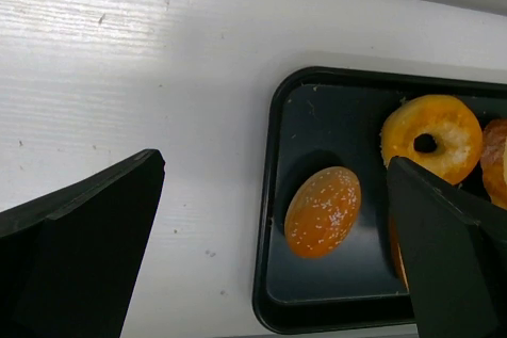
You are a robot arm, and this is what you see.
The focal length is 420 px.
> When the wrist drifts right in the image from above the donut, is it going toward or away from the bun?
away from
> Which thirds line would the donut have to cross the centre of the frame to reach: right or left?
left
